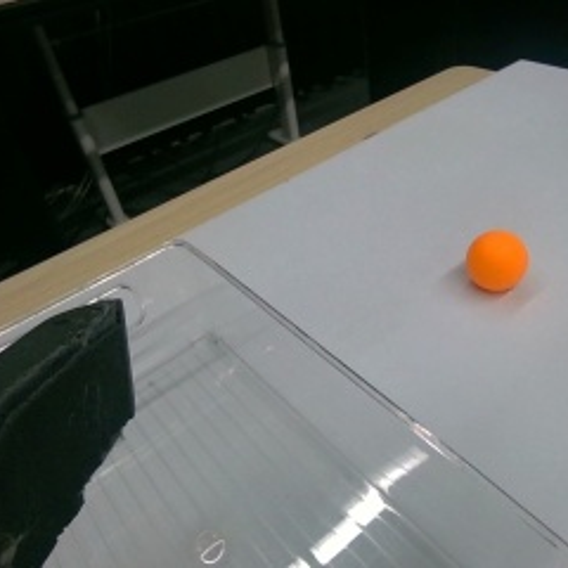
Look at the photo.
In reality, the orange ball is 4 centimeters wide.
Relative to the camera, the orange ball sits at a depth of 33 centimeters.
